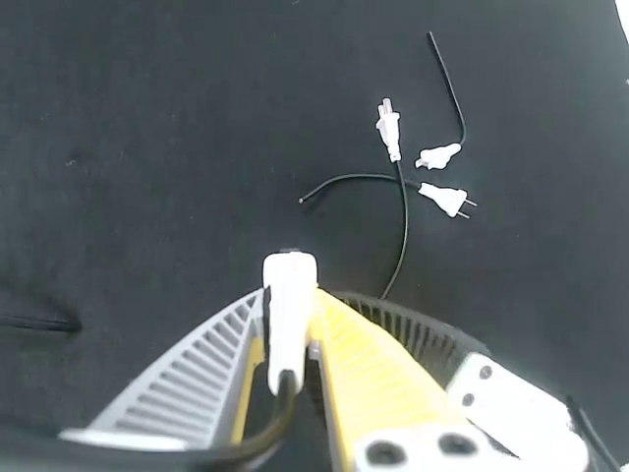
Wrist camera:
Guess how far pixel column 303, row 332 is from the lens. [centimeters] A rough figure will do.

11 centimeters

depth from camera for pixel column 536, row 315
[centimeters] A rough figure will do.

42 centimeters

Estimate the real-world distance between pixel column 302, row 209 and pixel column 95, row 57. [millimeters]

183 millimeters

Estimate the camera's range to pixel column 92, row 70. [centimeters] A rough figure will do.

31 centimeters

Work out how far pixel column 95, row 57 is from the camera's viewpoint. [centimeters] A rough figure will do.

32 centimeters

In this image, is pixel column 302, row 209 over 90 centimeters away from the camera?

no

